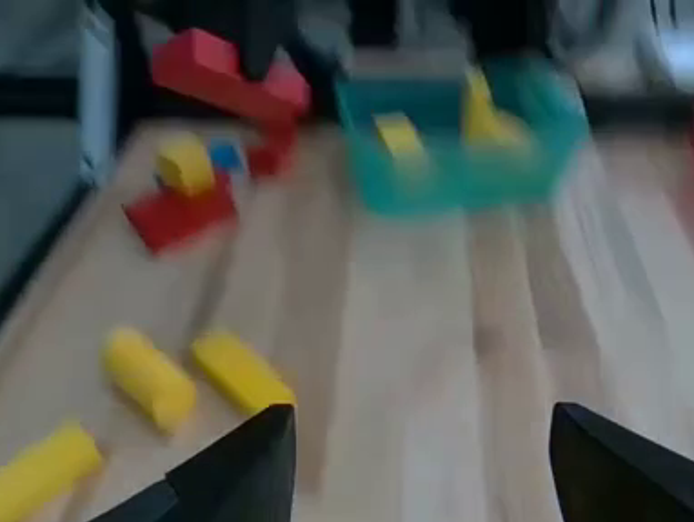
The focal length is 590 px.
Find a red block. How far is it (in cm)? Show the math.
Pixel: (197, 57)
Opposite edges: (157, 49), (308, 106)
Size in the image = sqrt((308 - 157)^2 + (106 - 49)^2) = 161 px
Actual size ≈ 6.7 cm
Distance = focal length * actual size / size in the image = 590 * 6.7 / 161 = 24.6 cm
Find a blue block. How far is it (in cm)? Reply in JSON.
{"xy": [224, 153], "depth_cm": 52.3}
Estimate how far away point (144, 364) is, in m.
0.34
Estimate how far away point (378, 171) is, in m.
0.46
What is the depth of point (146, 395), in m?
0.33
